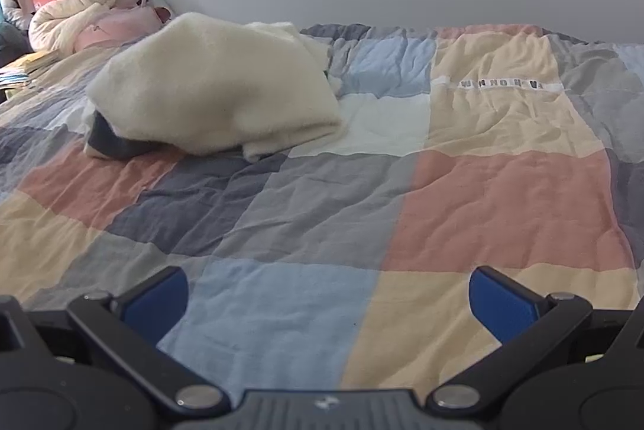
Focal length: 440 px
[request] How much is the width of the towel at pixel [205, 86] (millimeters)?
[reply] 143
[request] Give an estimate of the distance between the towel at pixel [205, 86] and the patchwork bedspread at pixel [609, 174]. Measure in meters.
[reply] 0.447
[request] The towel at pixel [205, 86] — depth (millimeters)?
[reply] 431
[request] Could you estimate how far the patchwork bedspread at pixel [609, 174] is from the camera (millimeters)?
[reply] 414
